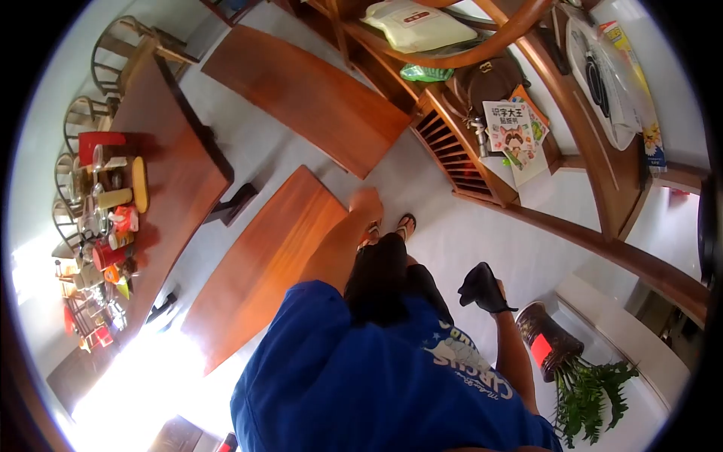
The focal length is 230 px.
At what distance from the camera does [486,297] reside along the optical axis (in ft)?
1.724

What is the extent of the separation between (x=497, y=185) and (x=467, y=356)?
1.871 feet

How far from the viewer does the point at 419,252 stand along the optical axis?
136.5 centimetres

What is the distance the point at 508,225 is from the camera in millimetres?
1276

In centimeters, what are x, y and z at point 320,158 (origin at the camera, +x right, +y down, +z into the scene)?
(-25.7, -42.3, 129.9)

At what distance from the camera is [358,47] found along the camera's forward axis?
95.9cm

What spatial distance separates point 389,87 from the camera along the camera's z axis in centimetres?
100.3

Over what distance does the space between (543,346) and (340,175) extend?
5.828 ft

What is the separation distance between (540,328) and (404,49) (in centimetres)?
183.8

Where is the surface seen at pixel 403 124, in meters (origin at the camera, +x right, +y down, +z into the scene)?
(0.142, -0.383, 0.774)

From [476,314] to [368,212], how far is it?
4.447ft

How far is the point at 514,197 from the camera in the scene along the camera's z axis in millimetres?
663

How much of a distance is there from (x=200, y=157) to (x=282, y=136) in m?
0.753

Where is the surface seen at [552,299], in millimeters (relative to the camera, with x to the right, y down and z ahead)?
(1612, 595, 1423)

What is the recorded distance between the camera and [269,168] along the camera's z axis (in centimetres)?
126.0

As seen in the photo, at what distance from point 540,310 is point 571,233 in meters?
1.332

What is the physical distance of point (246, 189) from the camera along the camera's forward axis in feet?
4.190

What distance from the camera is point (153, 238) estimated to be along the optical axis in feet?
2.273
